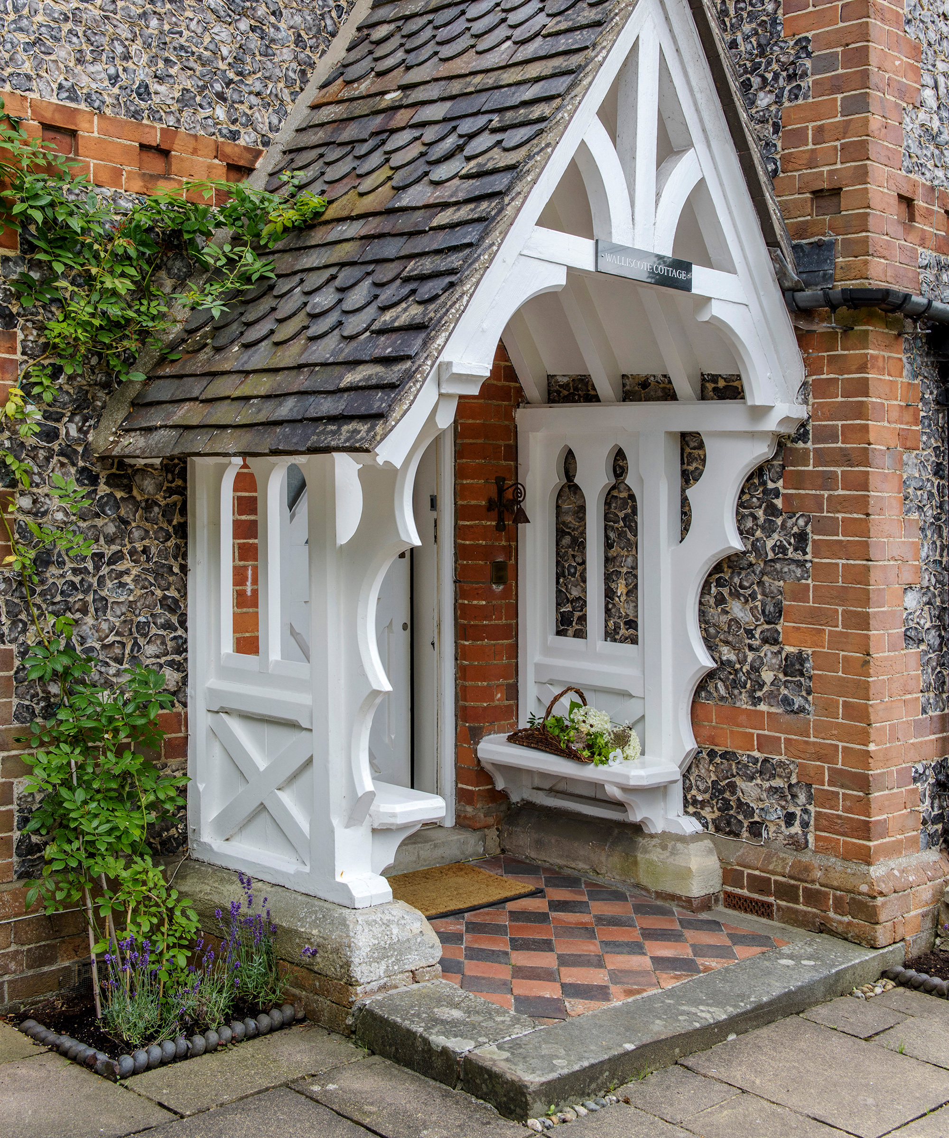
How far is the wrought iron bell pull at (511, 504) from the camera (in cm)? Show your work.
Endpoints: (501, 476), (501, 532)
Real span ~ 30.6 cm
Apparent span = 532 - 476 = 56 px
Focal length ~ 1160 px
Distance = focal length * real span / apparent span = 1160 * 30.6 / 56 = 633.9 cm
